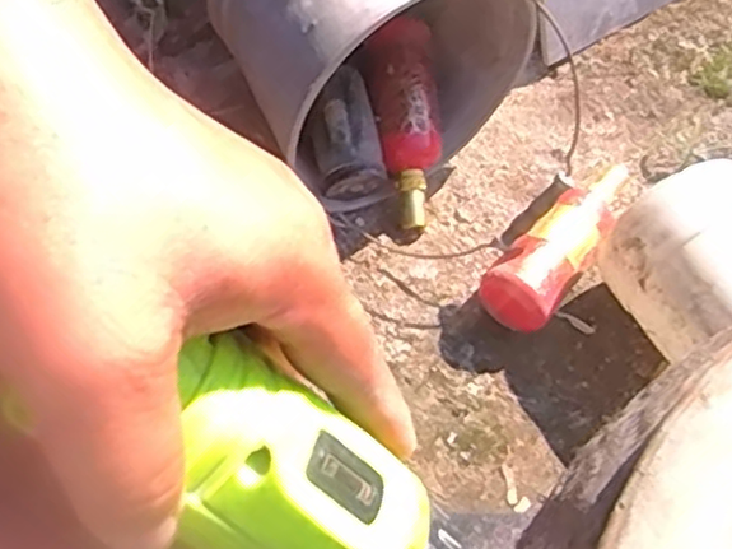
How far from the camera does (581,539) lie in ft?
1.060

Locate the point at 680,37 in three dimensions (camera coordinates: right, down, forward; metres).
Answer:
(0.416, -0.313, 1.061)

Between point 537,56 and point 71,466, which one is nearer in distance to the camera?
point 71,466

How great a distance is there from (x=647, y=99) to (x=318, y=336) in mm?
920

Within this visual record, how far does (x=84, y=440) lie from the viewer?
6.01 inches

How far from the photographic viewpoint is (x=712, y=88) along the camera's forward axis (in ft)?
3.275

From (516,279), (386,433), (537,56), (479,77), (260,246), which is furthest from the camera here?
(537,56)

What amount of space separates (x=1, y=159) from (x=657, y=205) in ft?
2.244

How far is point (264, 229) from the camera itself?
17.3cm

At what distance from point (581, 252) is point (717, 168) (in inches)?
6.01

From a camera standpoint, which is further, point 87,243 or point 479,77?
point 479,77

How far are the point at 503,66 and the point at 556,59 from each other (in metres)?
0.184

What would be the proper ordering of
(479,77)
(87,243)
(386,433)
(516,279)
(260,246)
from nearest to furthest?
(87,243), (260,246), (386,433), (516,279), (479,77)

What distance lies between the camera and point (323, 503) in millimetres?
205

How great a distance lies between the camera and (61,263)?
0.145 m

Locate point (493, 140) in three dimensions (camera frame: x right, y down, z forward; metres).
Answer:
(0.157, -0.165, 0.996)

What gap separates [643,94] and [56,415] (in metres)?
0.985

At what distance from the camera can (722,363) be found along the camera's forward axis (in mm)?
329

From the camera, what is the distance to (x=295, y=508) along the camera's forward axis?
7.86 inches

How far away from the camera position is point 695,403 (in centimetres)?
31.8

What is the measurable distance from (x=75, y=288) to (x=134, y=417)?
2.7 cm

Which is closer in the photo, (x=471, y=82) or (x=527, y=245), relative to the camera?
(x=527, y=245)

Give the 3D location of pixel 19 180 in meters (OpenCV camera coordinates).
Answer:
(-0.062, -0.017, 0.145)
